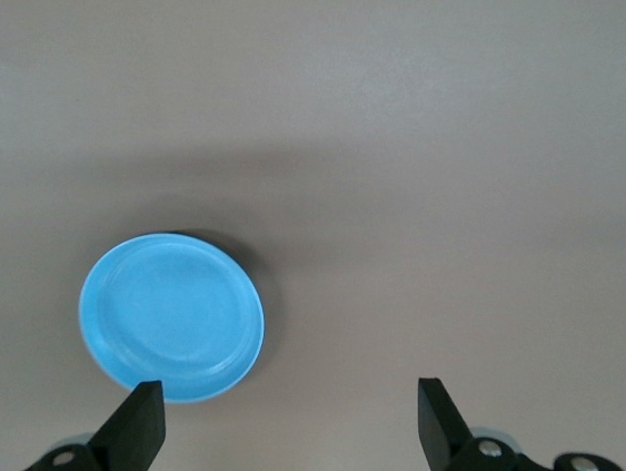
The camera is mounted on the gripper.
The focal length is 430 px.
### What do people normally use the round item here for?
Serving or eating food

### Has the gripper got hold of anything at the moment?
It doesn't seem to be gripping anything, as its two fingers are wide apart, though one overlaps the edge of the blue plate in view.

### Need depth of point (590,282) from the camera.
46.6 cm.

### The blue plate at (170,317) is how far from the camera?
48.5 cm.

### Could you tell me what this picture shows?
A round blue plate sits on a plain grayish surface, with two black gripper fingers reaching in from the bottom of the view.

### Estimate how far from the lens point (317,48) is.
41.2 cm.

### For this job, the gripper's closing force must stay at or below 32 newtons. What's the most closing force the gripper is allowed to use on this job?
32 newtons

